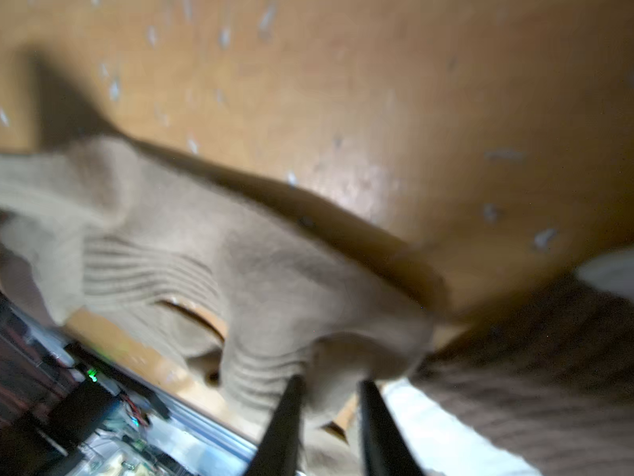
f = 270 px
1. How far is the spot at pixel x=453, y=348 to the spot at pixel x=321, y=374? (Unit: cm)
4 cm.
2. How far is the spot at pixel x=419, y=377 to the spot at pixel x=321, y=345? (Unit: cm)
3 cm.
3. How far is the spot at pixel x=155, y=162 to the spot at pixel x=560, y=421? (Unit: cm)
13 cm.
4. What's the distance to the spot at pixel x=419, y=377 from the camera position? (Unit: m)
0.08 m.
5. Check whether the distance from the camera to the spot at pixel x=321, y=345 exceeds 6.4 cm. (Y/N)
Y.
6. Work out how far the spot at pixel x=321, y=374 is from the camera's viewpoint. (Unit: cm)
9 cm.
